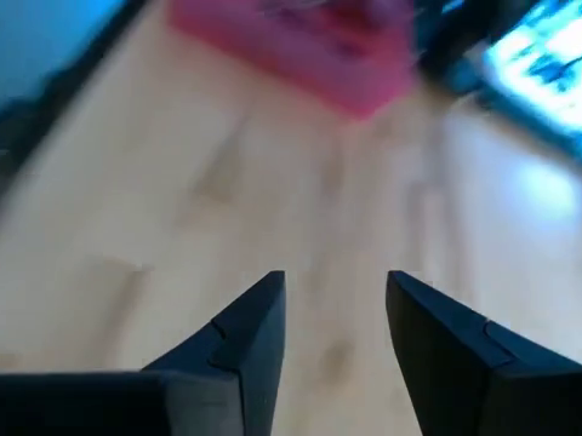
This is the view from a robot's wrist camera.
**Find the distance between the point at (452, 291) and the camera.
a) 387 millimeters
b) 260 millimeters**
a)

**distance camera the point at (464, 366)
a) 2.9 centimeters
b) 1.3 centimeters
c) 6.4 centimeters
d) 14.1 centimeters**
c)

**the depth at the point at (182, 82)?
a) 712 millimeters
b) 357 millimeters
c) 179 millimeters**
b)

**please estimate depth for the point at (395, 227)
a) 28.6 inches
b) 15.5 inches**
b)

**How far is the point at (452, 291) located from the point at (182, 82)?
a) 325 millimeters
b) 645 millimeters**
a)

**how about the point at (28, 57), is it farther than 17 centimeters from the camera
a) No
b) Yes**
b)

